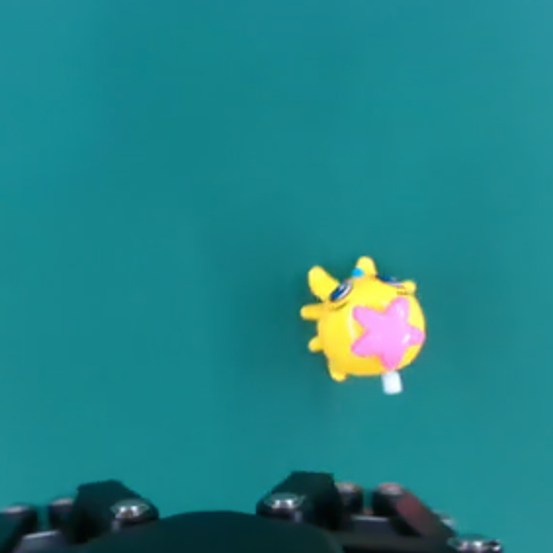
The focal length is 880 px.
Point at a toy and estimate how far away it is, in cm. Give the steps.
Pixel: (368, 315)
Edges: (304, 306), (425, 338)
Size in the image = sqrt((425 - 304)**2 + (338 - 306)**2) = 125 px
Actual size ~ 5.8 cm
Distance = focal length * actual size / size in the image = 880 * 5.8 / 125 = 40.8 cm
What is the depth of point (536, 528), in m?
0.427
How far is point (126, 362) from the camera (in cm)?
43.2
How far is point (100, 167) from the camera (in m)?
0.429
